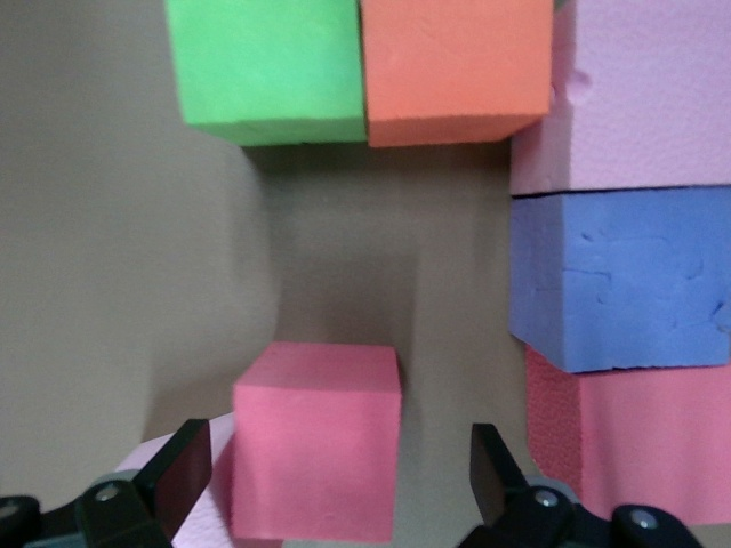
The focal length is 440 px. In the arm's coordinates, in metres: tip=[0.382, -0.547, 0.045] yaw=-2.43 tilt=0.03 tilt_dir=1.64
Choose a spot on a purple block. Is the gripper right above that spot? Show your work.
Purple block: at (657, 109)
Where the gripper would land: (341, 446)
Gap right in the image ≈ 0.104 m
Gap up in the image ≈ 0.116 m
Image right, in the arm's axes = (cos(yaw), sin(yaw)) = (cos(-2.43), sin(-2.43)) = (-0.757, -0.653)
Image up, in the arm's axes = (-sin(yaw), cos(yaw)) = (0.653, -0.757)
Move = gap right × image right + gap up × image up = 0.104 × (-0.757, -0.653) + 0.116 × (0.653, -0.757) = (-0.003, -0.156) m
New position = tip + move = (0.382, -0.547) + (-0.003, -0.156) = (0.379, -0.703) m
Length of the move = √((-0.003)² + (-0.156)²) = 0.156 m
Lined up (within 0.02 m)? 0.156 ≥ 0.02, so no
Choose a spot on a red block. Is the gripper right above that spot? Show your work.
Red block: at (316, 440)
Where the gripper would land: (341, 446)
Gap right in the image ≈ -0.008 m
Gap up in the image ≈ 0.007 m
Image right, in the arm's axes = (cos(yaw), sin(yaw)) = (cos(-2.43), sin(-2.43)) = (-0.757, -0.653)
Image up, in the arm's axes = (-sin(yaw), cos(yaw)) = (0.653, -0.757)
Move = gap right × image right + gap up × image up = -0.008 × (-0.757, -0.653) + 0.007 × (0.653, -0.757) = (0.011, 0.000) m
New position = tip + move = (0.382, -0.547) + (0.011, 0.000) = (0.393, -0.547) m
Length of the move = √(0.011² + 0.000²) = 0.011 m
Lined up (within 0.02 m)? 0.011 < 0.02, so yes
